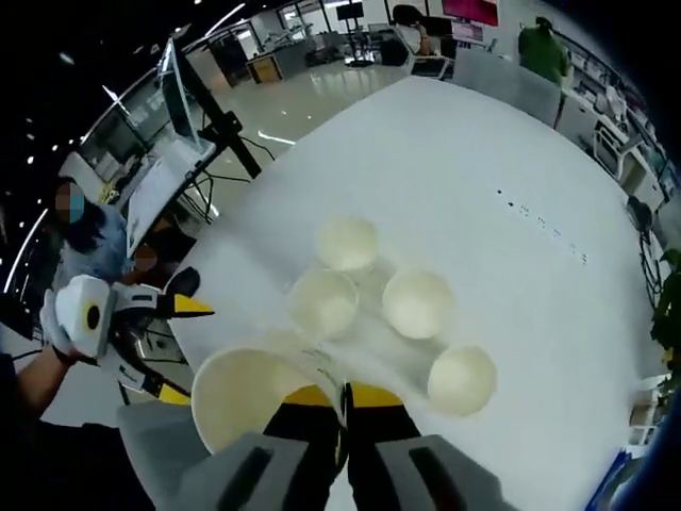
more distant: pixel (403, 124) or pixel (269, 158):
pixel (269, 158)
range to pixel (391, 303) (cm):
21.3
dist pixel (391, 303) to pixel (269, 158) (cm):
188.5
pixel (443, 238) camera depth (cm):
31.3
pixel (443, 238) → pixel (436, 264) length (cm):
4.6
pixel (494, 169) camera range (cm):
35.1
